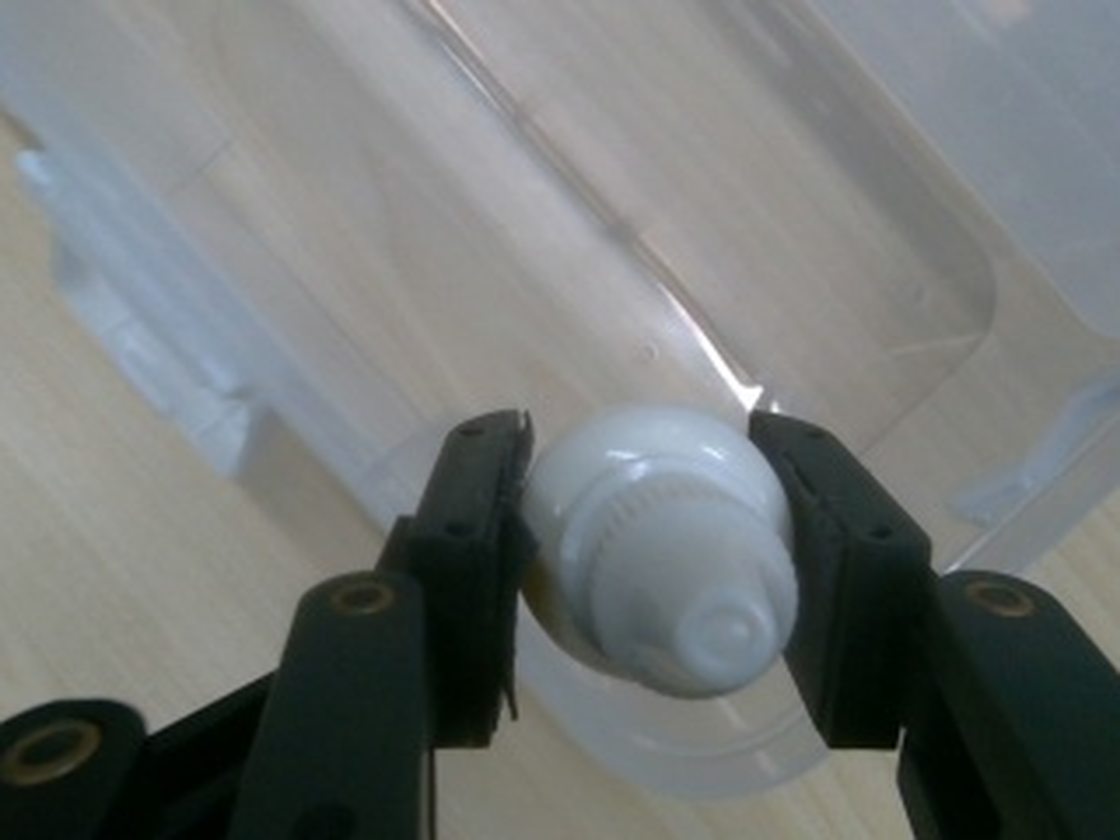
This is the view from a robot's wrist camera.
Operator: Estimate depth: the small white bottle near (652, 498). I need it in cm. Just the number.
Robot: 8
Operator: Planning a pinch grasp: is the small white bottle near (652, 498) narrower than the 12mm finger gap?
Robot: Nope
